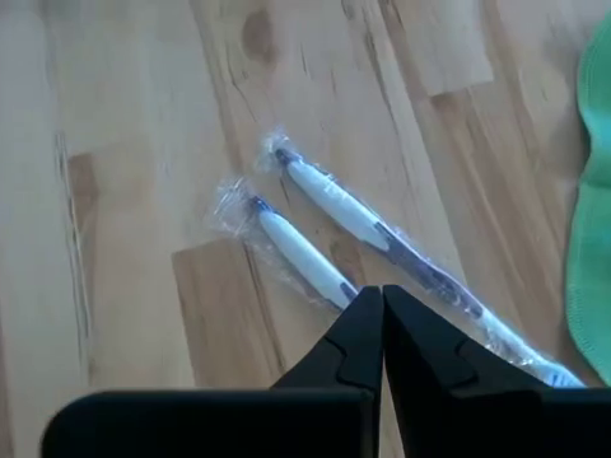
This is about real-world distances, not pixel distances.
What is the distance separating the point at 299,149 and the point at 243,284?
6.8cm

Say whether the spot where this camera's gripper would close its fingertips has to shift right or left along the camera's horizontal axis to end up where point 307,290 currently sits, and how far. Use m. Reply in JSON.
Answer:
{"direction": "left", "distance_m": 0.021}

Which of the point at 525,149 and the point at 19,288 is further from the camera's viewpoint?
the point at 19,288

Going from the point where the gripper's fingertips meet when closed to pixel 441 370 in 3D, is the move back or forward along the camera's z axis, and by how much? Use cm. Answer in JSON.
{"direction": "back", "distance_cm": 4.7}

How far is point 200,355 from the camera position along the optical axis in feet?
0.606

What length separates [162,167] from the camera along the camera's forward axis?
0.677ft

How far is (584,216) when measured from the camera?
0.544 ft

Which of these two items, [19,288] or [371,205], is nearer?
[371,205]

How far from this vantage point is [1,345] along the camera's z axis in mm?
201

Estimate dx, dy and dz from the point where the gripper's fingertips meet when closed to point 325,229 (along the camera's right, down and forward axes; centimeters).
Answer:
(-1.3, -1.8, 7.9)

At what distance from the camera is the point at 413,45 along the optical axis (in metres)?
0.198

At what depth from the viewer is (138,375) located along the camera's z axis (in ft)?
0.615

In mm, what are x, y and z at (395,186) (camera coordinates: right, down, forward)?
(41, -19, 185)

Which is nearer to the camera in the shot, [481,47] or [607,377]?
[607,377]

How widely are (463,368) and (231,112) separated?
0.176 m

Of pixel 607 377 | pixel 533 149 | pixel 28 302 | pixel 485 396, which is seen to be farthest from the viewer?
pixel 28 302

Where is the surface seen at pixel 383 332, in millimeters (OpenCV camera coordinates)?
(16, 21, 81)

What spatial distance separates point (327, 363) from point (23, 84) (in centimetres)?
24.3

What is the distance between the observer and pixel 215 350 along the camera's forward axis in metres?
0.184

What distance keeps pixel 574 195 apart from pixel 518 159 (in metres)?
0.029

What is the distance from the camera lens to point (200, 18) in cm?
22.0

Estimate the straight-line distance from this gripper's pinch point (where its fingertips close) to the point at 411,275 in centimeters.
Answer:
7.1

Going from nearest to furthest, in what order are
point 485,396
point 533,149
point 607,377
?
point 485,396, point 607,377, point 533,149

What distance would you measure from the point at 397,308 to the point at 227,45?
17.9 centimetres

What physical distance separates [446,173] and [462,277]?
4.8 cm

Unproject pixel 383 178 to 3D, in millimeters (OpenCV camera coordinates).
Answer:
(36, -23, 187)

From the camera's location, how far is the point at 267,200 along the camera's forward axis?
0.194m
